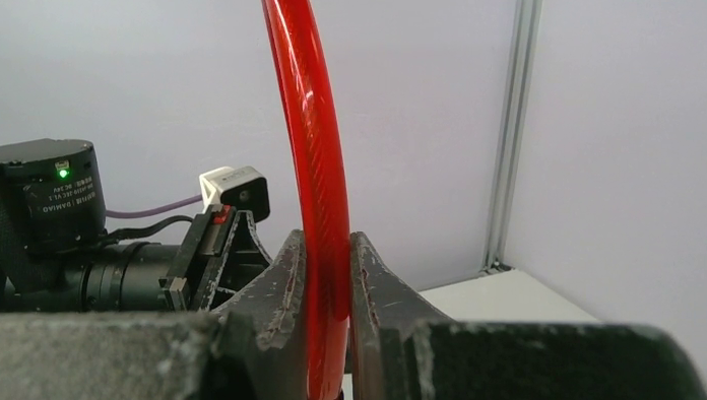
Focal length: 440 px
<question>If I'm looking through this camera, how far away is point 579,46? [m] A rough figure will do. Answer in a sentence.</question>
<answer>The range from the camera to point 579,46 is 0.74 m.</answer>
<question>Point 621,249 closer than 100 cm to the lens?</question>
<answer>yep</answer>
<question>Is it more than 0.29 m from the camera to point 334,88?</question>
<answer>yep</answer>
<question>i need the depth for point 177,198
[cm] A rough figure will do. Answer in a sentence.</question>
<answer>Looking through the camera, point 177,198 is about 67 cm away.</answer>
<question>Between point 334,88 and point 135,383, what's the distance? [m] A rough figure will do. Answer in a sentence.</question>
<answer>Measured point to point, point 334,88 and point 135,383 are 0.71 m apart.</answer>
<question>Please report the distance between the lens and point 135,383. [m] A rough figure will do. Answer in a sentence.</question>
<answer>In camera coordinates, point 135,383 has a depth of 0.03 m.</answer>
